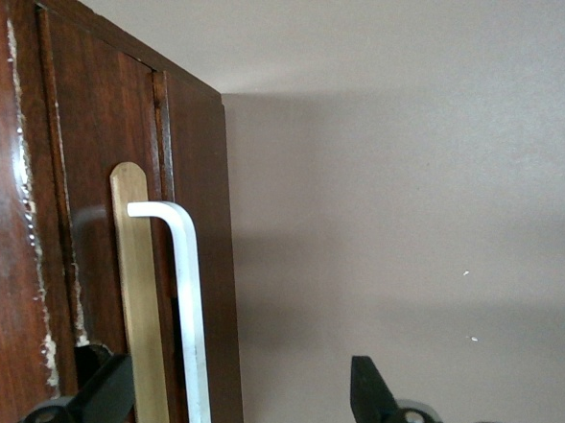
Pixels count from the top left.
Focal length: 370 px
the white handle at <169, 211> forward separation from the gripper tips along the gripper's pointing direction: 2.7 cm.
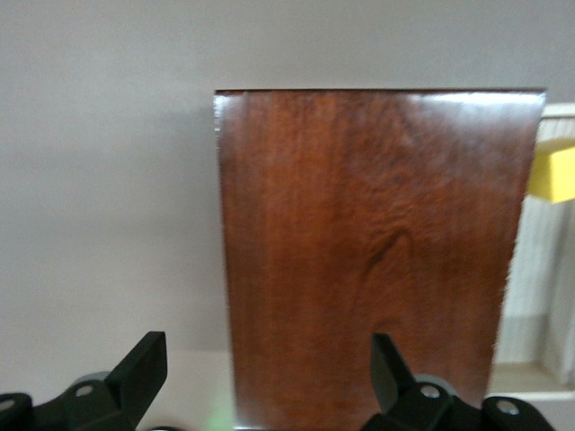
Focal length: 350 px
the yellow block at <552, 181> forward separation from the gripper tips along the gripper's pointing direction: 16.6 cm.
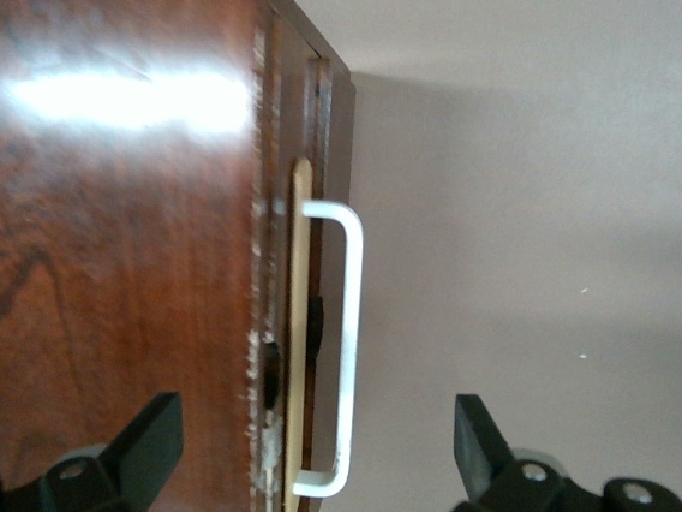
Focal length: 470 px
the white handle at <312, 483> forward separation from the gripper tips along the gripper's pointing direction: 8.6 cm.
